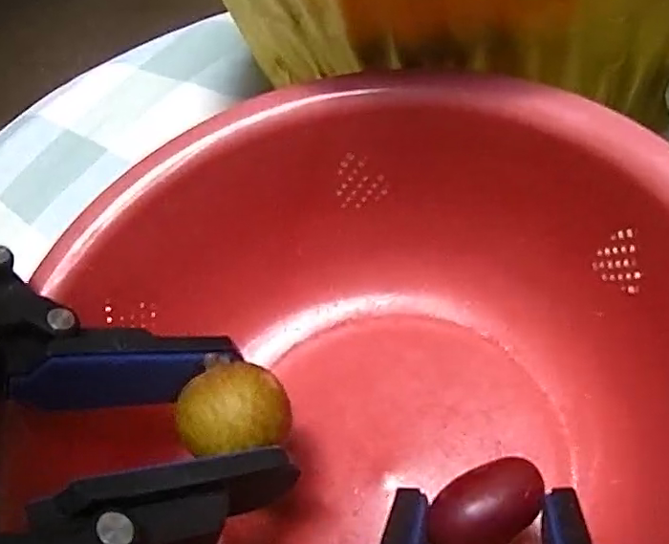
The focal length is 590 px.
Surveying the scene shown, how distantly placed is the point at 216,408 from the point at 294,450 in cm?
3.6

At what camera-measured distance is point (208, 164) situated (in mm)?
163

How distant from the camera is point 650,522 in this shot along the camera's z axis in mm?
113

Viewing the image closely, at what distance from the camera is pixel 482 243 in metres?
0.167

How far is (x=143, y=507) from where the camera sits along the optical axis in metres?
0.102

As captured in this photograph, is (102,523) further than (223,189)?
No

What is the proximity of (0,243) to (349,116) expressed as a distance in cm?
19.9

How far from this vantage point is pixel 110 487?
100 millimetres

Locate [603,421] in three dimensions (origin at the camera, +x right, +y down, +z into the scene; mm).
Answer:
(70, 39, 139)

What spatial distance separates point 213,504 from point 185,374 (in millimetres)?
39

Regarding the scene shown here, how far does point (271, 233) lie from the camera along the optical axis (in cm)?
17.8

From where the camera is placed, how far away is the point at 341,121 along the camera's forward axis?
16.4 cm

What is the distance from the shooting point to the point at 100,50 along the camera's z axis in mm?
1507

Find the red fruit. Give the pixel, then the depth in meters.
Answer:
(486,520), 0.106 meters

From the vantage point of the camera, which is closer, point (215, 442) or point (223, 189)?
point (215, 442)

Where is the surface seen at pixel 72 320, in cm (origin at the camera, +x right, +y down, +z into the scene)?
(-6.2, 0.9, 12.8)

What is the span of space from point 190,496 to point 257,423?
30mm

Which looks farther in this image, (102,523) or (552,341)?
(552,341)

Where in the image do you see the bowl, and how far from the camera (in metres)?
[482,193], 0.160 metres
